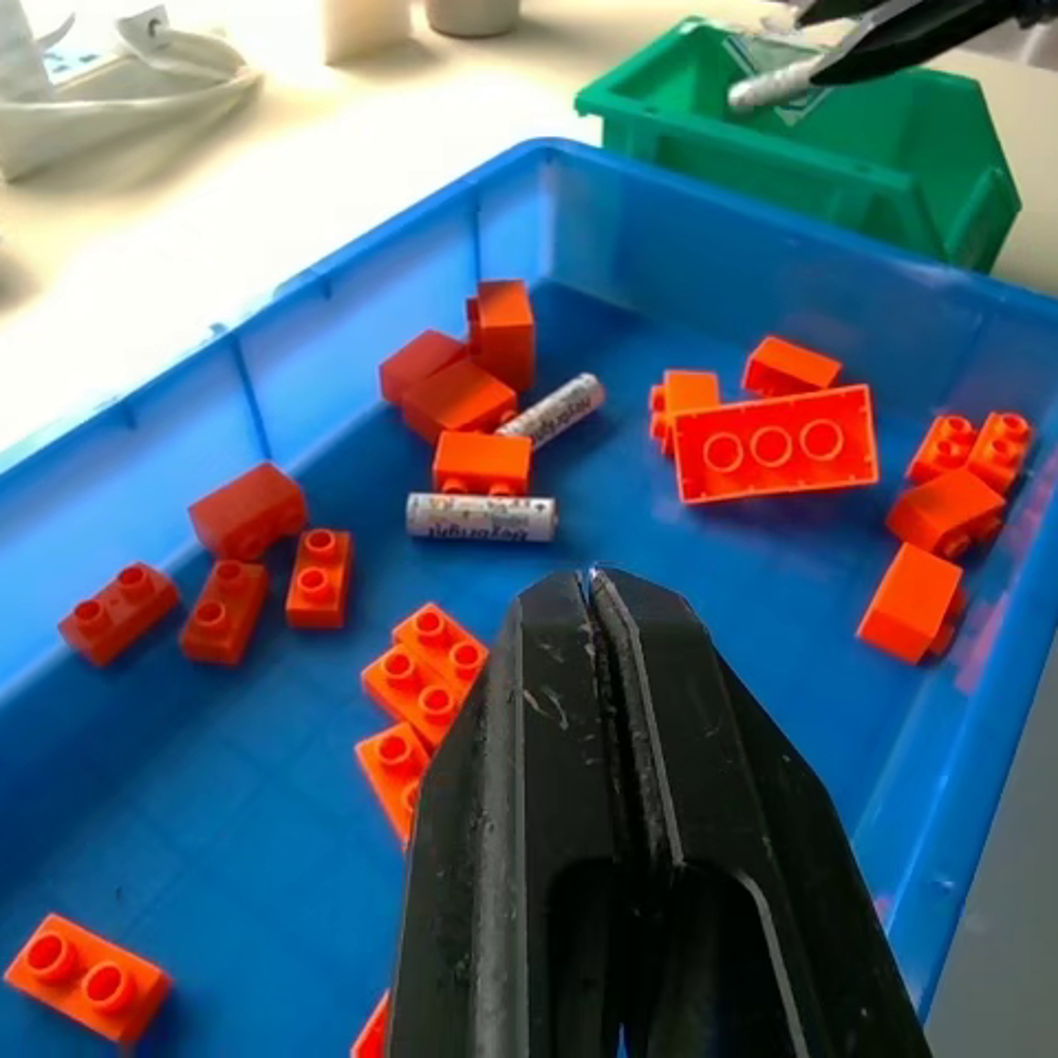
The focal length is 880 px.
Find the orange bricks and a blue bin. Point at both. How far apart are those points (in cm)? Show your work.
Orange bricks: at (772, 441), depth ~ 27.1 cm
Blue bin: at (1037, 574), depth ~ 19.7 cm
Offset in the image plane ~ 5.3 cm
Depth offset = 27.1 - 19.7 = 7.4 cm
Straight-line distance = sqrt(offset in the image plane**2 + depth offset**2) = sqrt(5.3**2 + 7.4**2) = 9.1 cm
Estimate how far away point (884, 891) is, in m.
0.15
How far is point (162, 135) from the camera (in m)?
0.48
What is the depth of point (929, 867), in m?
0.15
